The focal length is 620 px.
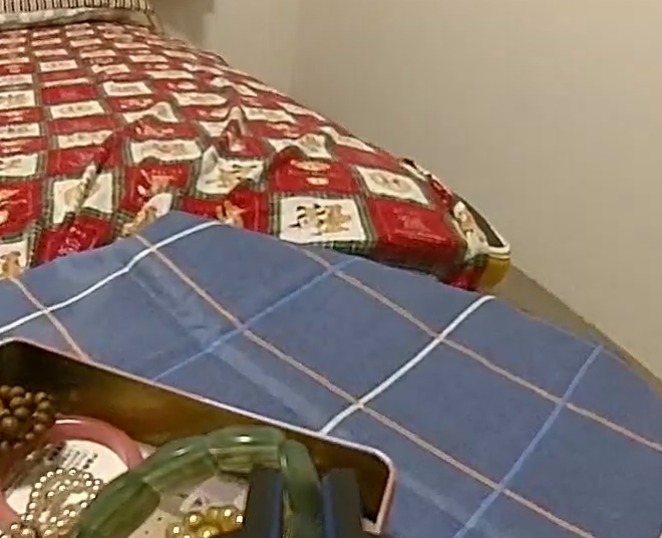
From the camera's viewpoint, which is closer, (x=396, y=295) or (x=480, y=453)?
(x=480, y=453)

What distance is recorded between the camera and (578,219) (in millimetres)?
1477

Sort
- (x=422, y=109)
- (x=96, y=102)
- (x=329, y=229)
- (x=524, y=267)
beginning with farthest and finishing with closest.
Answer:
(x=422, y=109) → (x=524, y=267) → (x=96, y=102) → (x=329, y=229)

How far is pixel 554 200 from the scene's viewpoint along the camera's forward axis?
1.54m

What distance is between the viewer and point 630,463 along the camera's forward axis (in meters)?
0.32

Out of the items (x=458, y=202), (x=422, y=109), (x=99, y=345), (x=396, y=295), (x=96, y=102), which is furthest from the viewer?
(x=422, y=109)

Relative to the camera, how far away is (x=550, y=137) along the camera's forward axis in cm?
151.5

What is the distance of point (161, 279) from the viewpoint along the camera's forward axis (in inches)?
15.89

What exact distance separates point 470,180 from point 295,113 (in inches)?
38.21

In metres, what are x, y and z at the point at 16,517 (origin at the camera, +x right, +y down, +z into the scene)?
(-0.137, 0.106, 0.227)

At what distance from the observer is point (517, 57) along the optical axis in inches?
61.49

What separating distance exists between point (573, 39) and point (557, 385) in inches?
50.83

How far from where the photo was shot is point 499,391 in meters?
0.37

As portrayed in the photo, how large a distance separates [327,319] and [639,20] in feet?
4.08

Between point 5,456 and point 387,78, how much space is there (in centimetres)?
199.8

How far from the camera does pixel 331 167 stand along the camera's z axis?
2.198 feet

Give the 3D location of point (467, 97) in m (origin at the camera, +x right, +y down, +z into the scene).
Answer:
(0.407, -0.512, 1.750)

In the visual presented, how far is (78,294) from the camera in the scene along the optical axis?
15.18 inches

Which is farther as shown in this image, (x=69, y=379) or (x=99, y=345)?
(x=99, y=345)

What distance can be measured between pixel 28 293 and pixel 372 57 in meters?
1.94

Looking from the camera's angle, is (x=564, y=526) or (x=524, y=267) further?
(x=524, y=267)

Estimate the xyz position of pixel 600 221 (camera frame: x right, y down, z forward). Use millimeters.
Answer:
(666, -129, 1417)

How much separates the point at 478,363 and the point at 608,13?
4.124 ft
